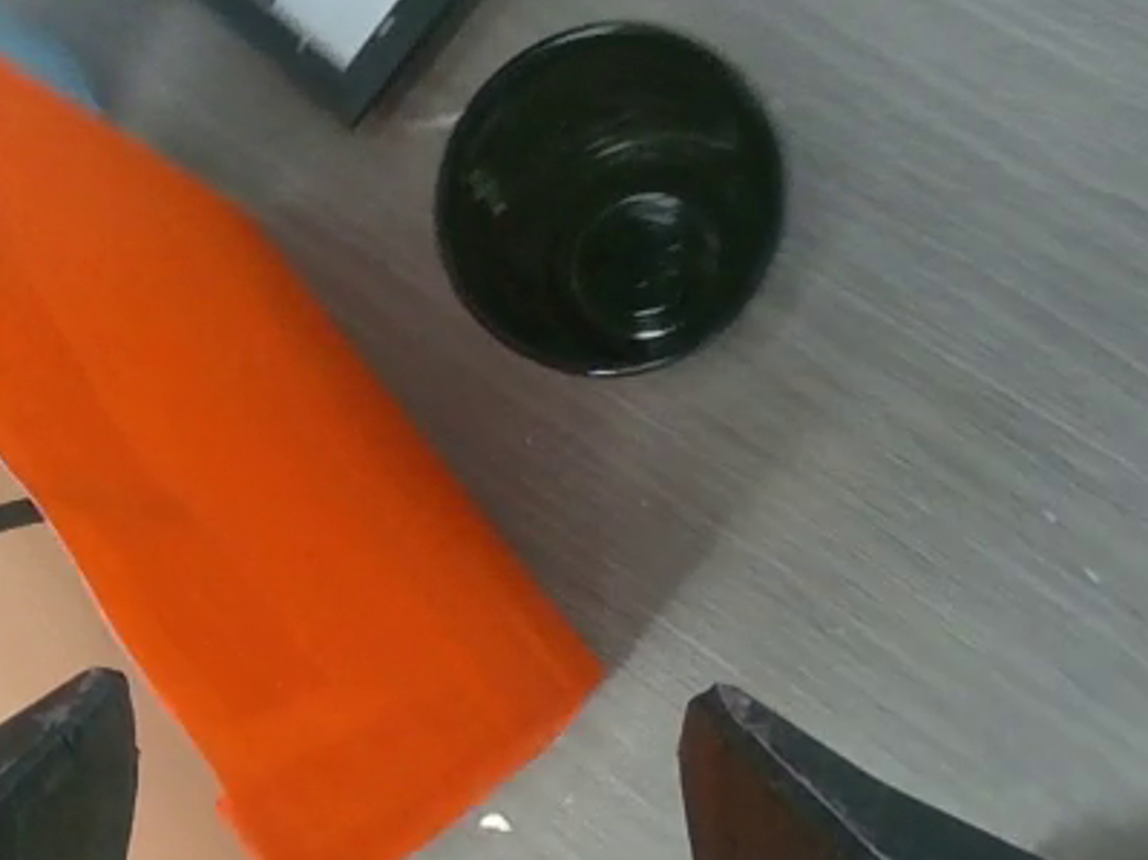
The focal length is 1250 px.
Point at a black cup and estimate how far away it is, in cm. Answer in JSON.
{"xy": [611, 182], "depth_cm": 35.8}
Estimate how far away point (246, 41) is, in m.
0.445
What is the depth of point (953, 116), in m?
0.382
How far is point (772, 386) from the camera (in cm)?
40.0
